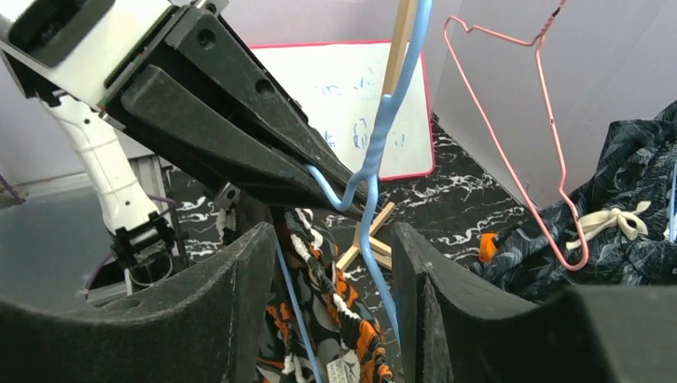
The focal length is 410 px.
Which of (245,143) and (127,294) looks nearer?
(245,143)

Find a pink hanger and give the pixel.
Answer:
(519, 142)

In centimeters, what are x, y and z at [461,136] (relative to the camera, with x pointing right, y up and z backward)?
(32.6, 14.6, -105.9)

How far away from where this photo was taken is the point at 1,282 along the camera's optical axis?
0.670m

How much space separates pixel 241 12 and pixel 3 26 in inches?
27.72

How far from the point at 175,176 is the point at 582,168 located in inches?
33.11

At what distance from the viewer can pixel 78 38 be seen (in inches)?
6.58

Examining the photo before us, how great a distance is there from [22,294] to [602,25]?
1071mm

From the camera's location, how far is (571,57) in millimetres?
751

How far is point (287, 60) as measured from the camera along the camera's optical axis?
821 millimetres

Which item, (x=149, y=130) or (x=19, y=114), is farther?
(x=19, y=114)

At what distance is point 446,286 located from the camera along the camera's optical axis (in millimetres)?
82

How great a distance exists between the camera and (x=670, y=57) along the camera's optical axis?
607mm

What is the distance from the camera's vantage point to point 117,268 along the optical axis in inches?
27.39

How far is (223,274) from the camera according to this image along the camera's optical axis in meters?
0.092

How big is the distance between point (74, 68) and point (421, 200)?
77.5 cm

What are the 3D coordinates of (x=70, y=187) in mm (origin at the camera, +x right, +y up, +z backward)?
(-540, 8, -828)

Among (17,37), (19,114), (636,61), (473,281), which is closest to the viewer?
(473,281)
